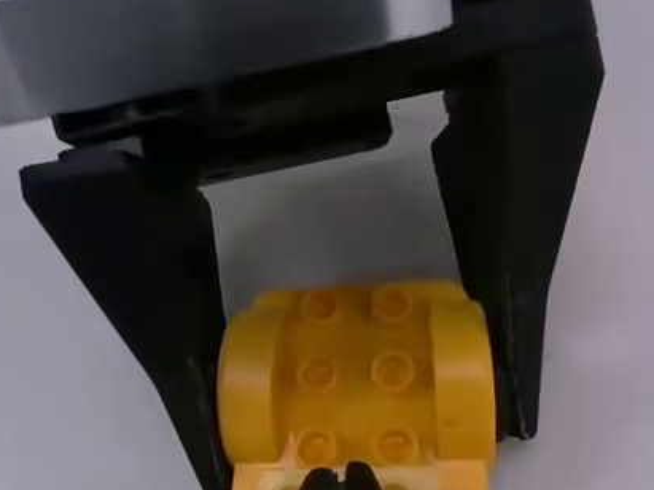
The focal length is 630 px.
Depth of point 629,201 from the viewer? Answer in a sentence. Point 629,201 has a depth from the camera of 170 mm.
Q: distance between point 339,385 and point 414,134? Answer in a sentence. Measured in 3D, the distance from point 339,385 to point 414,134 is 106 mm.
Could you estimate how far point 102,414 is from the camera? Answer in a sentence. The photo places point 102,414 at a depth of 159 mm.
